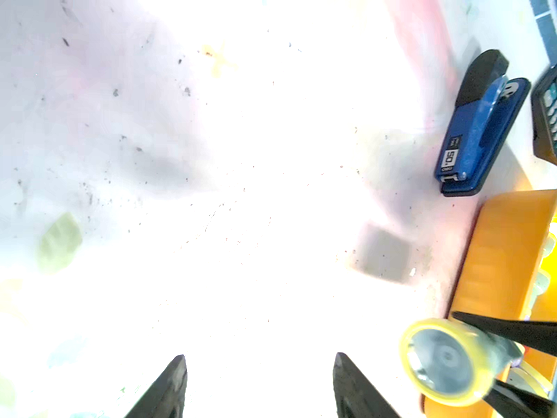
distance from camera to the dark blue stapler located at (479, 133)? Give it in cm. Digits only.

27.6

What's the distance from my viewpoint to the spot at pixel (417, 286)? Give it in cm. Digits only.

29.4

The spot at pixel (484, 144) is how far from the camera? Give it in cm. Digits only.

28.2

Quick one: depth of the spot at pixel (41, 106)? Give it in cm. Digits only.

10.3

